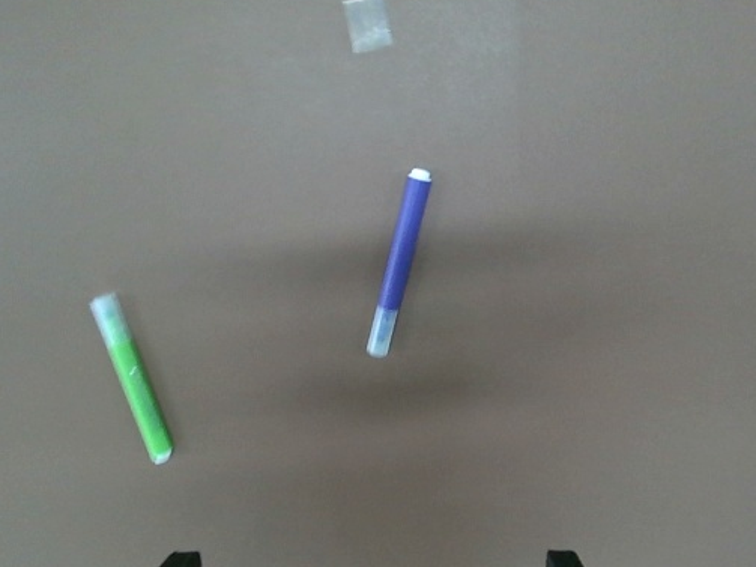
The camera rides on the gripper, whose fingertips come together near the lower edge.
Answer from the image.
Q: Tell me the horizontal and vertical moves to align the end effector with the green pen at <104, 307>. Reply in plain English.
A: For a straight-on approach to the green pen at <104, 307>, shift the end effector 8.3 inches left and 2.6 inches up.
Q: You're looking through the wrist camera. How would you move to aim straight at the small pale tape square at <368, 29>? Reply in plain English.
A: Getting the TCP in line with the small pale tape square at <368, 29> takes 0.7 inches left and 9.4 inches up.
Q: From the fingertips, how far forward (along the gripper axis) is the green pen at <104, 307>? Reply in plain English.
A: To be level with the green pen at <104, 307>, the gripper must still advance 10.2 inches.
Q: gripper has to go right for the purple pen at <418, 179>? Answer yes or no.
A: Yes
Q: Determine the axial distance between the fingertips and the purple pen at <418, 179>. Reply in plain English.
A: The fingertips would come level with the purple pen at <418, 179> after a forward move of 9.1 inches.
